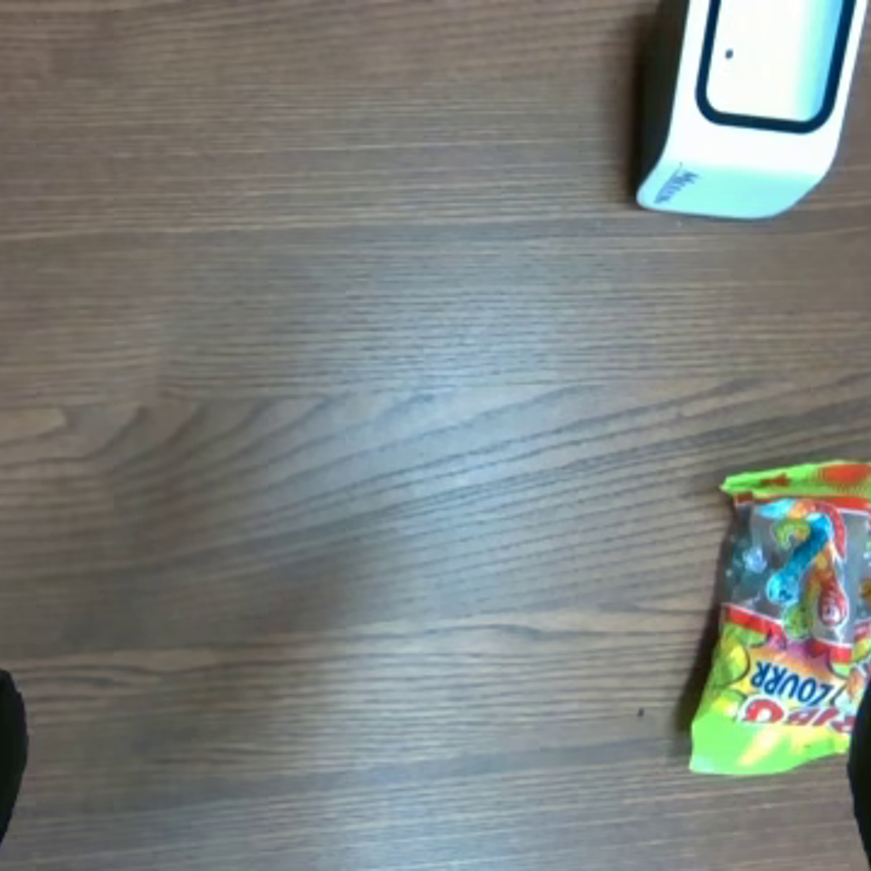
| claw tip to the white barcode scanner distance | 38.6 centimetres. |
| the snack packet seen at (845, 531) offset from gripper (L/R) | Right by 21.9 centimetres. |
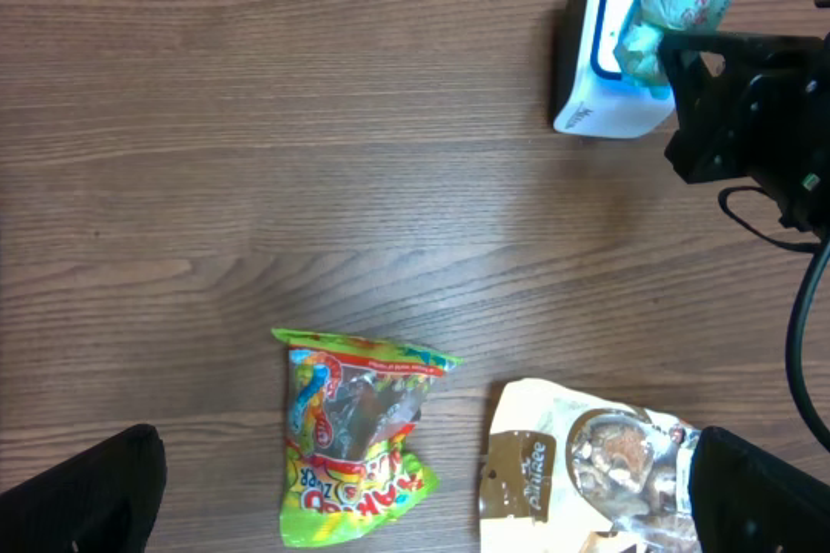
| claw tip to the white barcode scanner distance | 37.5 centimetres. |
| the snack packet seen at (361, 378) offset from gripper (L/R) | Left by 4.3 centimetres. |
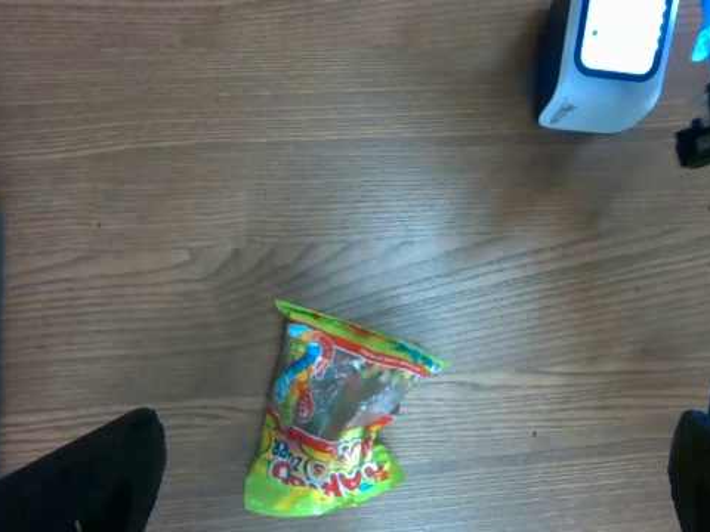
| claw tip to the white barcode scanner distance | 38.6 centimetres. |
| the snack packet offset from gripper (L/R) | Left by 4.5 centimetres. |
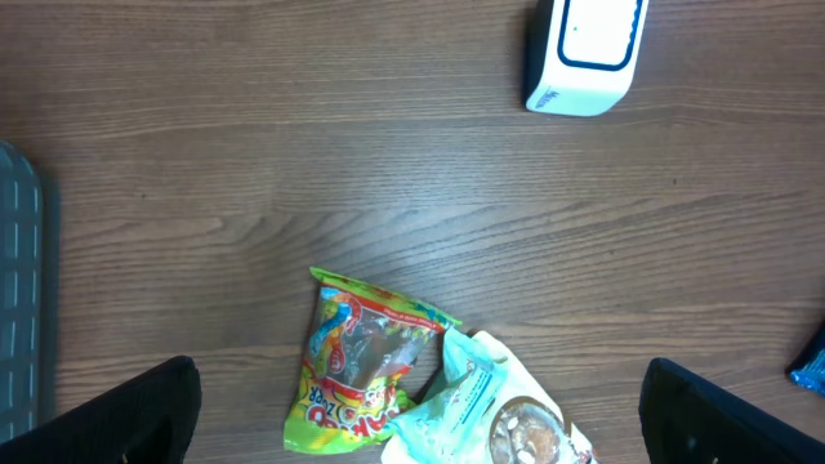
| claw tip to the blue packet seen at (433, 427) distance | 27.8 centimetres. |
